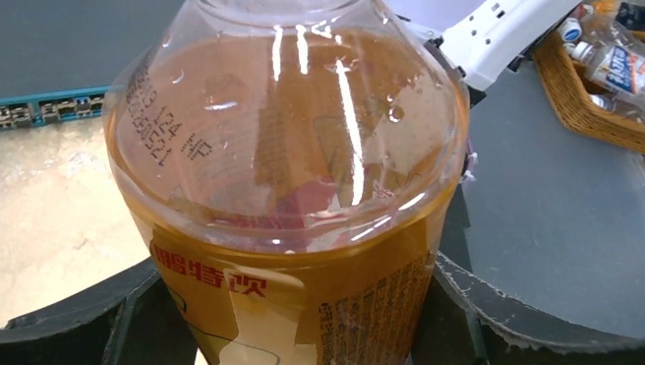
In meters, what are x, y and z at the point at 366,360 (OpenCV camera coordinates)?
(0.010, 0.039, 0.094)

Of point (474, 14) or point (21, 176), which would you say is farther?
point (474, 14)

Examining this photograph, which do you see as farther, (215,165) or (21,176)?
(21,176)

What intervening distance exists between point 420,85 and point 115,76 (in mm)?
433

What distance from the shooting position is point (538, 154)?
0.663 metres

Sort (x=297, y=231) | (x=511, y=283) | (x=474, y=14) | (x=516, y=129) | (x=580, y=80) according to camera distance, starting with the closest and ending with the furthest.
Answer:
(x=297, y=231) → (x=474, y=14) → (x=511, y=283) → (x=516, y=129) → (x=580, y=80)

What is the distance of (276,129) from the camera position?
0.063 meters

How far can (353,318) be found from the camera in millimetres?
77

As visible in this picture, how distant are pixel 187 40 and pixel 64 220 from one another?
38.4cm

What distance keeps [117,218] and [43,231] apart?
2.32 inches

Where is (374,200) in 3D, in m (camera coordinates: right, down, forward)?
(0.008, 0.003, 0.065)

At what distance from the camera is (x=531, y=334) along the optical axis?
0.216 feet

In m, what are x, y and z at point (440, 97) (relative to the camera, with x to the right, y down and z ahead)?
(0.022, -0.016, 0.078)

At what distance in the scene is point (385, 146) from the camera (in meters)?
0.068

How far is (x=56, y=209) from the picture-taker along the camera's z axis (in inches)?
15.17

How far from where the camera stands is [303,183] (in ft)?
0.207

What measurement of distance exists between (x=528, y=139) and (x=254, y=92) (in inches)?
27.85

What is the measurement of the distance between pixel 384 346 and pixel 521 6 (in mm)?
393

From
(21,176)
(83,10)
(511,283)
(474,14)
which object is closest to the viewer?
(21,176)

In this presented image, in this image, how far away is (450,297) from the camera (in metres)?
0.090

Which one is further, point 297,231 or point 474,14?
point 474,14

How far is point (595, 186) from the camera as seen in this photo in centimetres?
67.2

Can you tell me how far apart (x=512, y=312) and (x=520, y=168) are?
610 mm
